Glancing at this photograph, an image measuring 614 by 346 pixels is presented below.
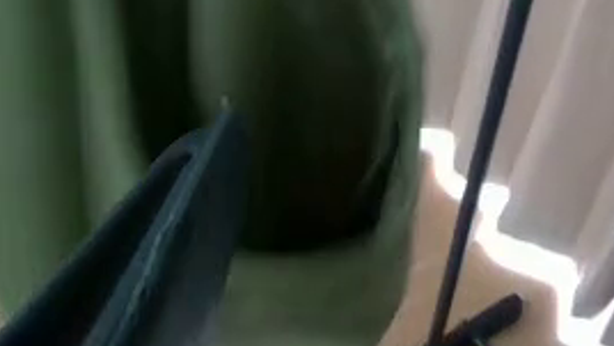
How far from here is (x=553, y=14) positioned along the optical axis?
985mm

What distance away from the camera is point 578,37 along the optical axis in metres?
0.96

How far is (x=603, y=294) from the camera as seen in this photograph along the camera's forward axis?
1158mm

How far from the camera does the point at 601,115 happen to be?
3.245ft

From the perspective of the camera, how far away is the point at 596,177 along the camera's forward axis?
41.63 inches

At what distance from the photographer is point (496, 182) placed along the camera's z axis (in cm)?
129.0

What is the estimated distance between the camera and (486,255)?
49.73 inches

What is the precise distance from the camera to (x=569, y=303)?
3.882ft
